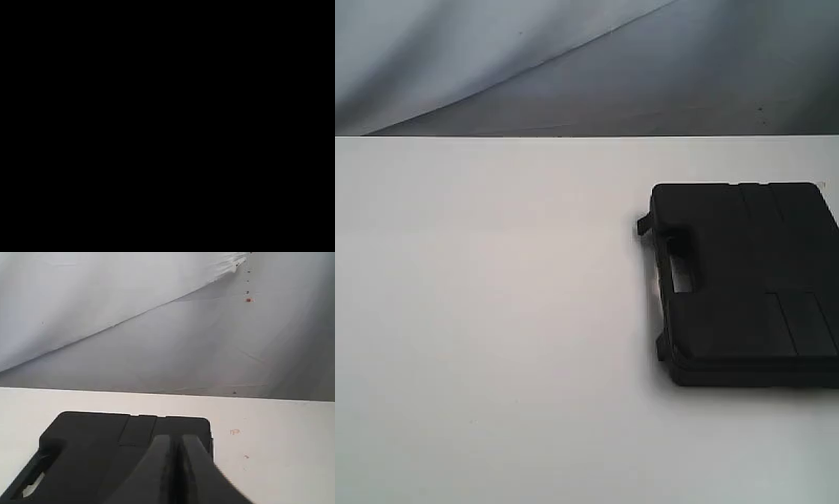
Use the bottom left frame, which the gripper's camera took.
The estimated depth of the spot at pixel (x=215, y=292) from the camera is 90.1 cm.
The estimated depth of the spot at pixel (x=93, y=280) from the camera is 90.2 cm.
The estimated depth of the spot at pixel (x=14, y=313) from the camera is 94.8 cm.
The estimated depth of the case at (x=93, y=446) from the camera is 44.1 cm.
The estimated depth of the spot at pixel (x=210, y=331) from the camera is 94.1 cm.
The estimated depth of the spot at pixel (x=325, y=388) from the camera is 98.4 cm.
